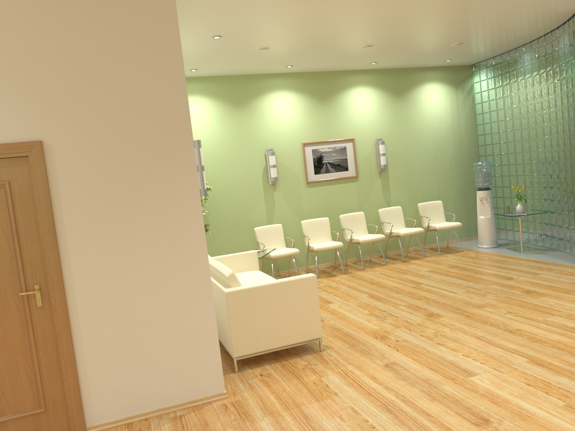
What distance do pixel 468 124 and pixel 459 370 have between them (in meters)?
6.70

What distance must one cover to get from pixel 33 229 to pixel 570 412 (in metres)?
3.75

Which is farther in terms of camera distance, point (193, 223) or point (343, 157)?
point (343, 157)

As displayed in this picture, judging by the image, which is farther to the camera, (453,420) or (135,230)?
(135,230)

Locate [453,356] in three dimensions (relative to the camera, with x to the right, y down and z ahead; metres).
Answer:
(1.42, 1.20, 4.26)

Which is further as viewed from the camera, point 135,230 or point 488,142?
point 488,142

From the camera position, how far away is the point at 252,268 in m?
6.47

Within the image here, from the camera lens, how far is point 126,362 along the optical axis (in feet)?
12.1

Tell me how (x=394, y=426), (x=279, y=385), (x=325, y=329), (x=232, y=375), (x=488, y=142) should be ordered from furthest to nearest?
(x=488, y=142) → (x=325, y=329) → (x=232, y=375) → (x=279, y=385) → (x=394, y=426)

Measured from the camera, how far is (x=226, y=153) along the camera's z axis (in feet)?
26.3

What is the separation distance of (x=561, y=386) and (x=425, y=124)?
6447 millimetres

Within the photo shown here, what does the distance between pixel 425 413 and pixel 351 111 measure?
6.24 m

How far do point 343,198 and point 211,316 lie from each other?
5.23 metres

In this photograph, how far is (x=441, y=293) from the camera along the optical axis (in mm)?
6230

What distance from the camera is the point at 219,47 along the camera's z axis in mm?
6213

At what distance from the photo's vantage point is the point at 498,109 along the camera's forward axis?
900 centimetres

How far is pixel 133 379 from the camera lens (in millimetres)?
3706

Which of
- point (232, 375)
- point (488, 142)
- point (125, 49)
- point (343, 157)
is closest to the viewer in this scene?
point (125, 49)

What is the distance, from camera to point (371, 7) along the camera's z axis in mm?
5296

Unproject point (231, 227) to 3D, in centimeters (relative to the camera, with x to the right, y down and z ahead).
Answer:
(-92, 20, 810)

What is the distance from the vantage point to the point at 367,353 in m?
4.54

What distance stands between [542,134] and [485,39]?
183 centimetres

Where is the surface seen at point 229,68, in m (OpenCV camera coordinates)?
(-0.87, -2.21, 7.46)
